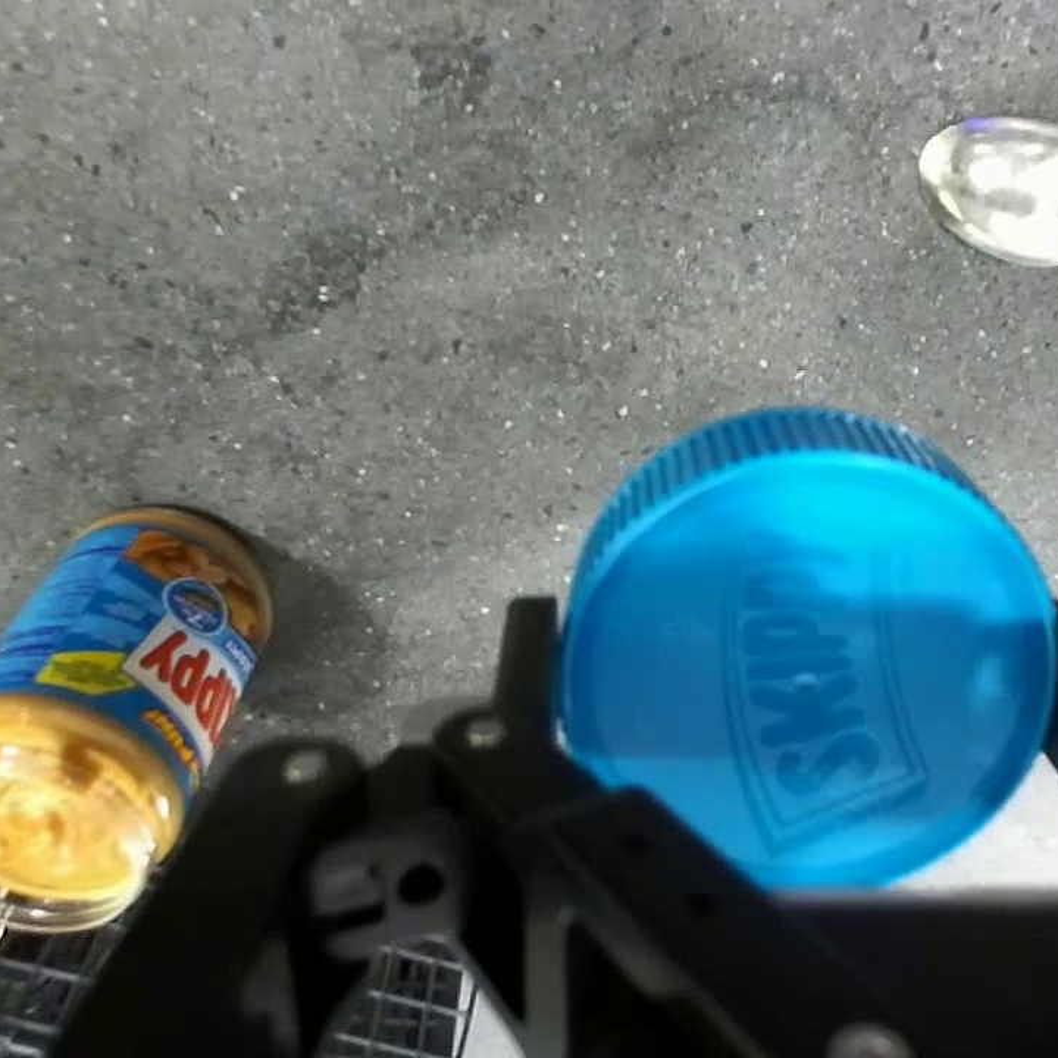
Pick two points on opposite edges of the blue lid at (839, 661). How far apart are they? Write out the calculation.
True span ≈ 7.2 cm
Edge pixels: (605, 510), (1022, 780)
Apparent span = √((1022 - 605)² + (780 - 510)²) = 497 px
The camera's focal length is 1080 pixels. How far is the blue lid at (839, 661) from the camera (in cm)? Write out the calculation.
Depth = focal length · true span / apparent span = 1080 · 7.2 / 497 = 15.6 cm
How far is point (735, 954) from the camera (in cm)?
7.9
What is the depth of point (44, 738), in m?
0.282
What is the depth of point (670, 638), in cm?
15.2
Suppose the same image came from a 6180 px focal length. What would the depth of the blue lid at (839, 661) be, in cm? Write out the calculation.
Depth = focal length · true span / apparent span = 6180 · 7.2 / 497 = 89.5 cm
